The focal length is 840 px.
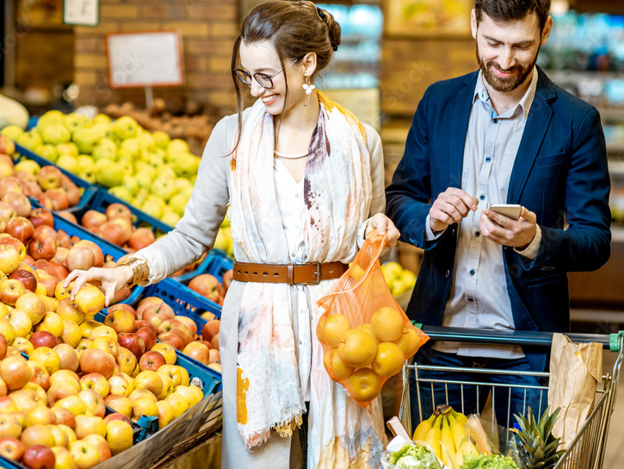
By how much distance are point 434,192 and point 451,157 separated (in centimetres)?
11

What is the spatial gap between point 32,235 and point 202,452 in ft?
3.26

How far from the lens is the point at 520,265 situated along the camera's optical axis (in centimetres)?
207

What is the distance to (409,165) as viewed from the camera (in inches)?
89.8

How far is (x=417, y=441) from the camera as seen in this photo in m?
1.64

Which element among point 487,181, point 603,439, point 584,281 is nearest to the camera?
point 603,439

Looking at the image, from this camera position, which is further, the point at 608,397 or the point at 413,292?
the point at 413,292

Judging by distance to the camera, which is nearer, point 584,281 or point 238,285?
point 238,285

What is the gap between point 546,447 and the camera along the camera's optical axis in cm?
169

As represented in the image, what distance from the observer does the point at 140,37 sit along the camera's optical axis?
474 centimetres

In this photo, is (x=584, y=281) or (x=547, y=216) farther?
(x=584, y=281)

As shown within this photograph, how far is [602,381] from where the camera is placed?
1.87m

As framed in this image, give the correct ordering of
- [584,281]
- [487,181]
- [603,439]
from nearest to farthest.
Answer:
[603,439], [487,181], [584,281]

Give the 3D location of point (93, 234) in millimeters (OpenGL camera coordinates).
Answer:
(-741, -2, -2843)

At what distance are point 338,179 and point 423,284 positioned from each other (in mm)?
388

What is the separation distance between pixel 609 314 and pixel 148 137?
4078 mm

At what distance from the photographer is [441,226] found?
1966mm

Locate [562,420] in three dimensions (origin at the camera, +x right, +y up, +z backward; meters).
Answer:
(0.54, -0.40, -1.78)

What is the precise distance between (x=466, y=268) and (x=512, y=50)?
0.55 metres

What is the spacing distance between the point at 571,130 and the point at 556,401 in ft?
2.24

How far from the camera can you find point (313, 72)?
6.55ft

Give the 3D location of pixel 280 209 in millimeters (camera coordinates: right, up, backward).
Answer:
(-76, 59, -2010)

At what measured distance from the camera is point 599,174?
6.81 ft
